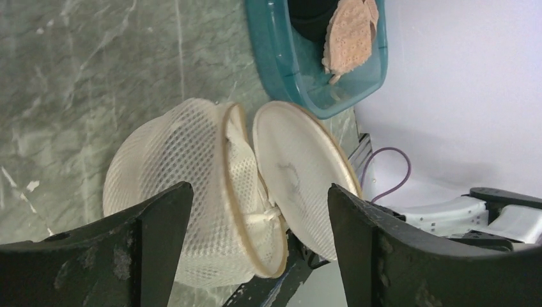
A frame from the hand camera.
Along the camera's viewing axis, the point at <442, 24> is 52.5 centimeters out.
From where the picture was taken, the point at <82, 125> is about 23.9 centimeters away.
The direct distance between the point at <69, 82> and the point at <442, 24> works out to 61.2 centimeters.
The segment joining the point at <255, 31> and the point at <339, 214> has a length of 32.1 centimeters.
